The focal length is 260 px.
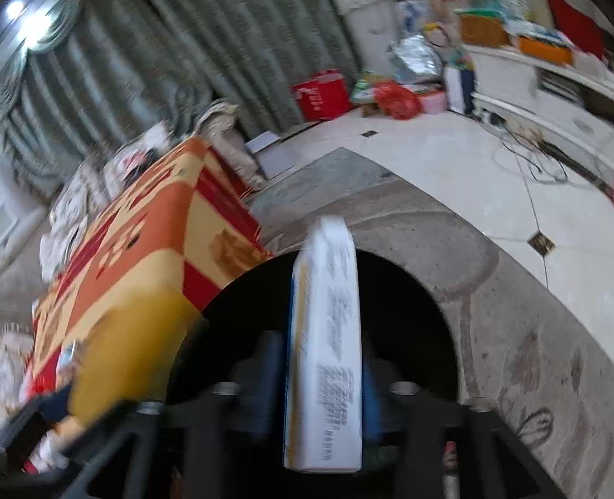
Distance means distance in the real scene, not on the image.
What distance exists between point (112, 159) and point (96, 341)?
1.799 m

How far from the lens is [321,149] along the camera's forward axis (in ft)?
4.884

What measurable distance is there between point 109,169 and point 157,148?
0.486 m

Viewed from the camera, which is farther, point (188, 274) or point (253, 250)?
point (253, 250)

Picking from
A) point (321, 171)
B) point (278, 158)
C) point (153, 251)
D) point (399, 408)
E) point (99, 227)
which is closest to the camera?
point (399, 408)

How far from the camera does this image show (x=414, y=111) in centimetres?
137.3

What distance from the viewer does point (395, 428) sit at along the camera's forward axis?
0.187ft

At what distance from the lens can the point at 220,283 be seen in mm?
386

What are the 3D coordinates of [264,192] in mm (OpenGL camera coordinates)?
(-229, 308, -1366)

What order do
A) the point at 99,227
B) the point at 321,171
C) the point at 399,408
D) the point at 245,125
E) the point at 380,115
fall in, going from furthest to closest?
1. the point at 245,125
2. the point at 380,115
3. the point at 321,171
4. the point at 99,227
5. the point at 399,408

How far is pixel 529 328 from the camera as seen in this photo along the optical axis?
445 mm

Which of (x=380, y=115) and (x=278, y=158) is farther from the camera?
(x=380, y=115)

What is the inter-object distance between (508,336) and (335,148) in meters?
1.280

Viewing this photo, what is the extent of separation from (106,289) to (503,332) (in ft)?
2.704

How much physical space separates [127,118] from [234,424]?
208.8 centimetres

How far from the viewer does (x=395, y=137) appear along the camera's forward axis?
4.222 ft

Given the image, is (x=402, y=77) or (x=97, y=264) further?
(x=402, y=77)

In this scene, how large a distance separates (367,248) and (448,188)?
421 mm

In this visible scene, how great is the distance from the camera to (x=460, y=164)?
0.944 meters

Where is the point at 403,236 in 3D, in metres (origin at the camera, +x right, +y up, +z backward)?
(0.312, 0.045, -0.805)

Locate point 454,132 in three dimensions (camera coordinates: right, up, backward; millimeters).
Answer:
(781, 649, -1135)

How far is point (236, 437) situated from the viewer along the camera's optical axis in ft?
0.186

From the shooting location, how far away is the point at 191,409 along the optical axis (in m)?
0.064
